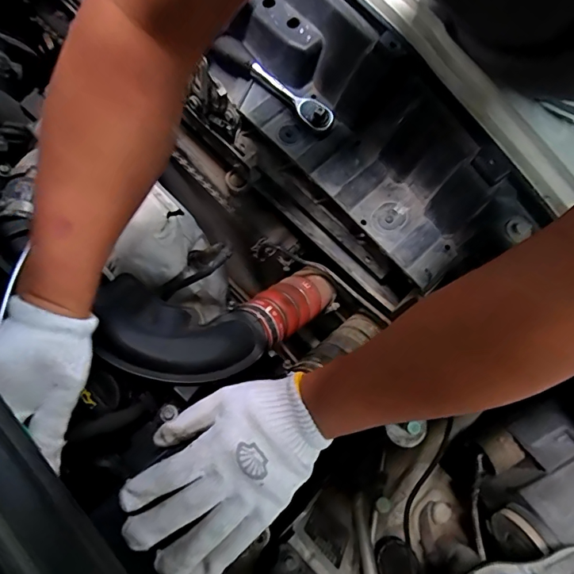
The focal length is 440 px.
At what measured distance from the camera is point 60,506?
0.214 metres

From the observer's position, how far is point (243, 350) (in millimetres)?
475

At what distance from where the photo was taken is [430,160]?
1.528 feet

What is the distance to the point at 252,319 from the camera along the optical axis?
0.486 metres

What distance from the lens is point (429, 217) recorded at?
0.478 m

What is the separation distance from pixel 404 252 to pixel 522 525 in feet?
0.932

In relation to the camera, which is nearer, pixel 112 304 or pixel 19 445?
pixel 19 445

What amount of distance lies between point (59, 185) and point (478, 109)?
388mm

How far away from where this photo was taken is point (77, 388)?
350 mm

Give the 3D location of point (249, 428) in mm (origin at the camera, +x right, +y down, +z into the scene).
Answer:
(-31, 118, 368)

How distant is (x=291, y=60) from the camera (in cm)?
49.8

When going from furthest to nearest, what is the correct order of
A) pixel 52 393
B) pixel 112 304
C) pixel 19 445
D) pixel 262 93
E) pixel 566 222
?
pixel 262 93, pixel 112 304, pixel 52 393, pixel 566 222, pixel 19 445

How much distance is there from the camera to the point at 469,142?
44.0 centimetres

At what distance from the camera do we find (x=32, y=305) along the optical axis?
1.145 feet

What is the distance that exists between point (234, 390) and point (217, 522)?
0.106 m

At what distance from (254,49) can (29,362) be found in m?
0.401

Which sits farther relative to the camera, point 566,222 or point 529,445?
point 529,445

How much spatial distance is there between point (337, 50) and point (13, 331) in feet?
1.390

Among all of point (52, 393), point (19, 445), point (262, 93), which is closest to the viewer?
point (19, 445)

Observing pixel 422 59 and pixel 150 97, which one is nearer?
pixel 150 97

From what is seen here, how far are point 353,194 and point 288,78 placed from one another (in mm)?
159

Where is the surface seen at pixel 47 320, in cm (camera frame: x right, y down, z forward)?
(-18.4, 2.6, 34.1)

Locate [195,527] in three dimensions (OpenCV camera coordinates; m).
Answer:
(-0.073, 0.191, 0.352)
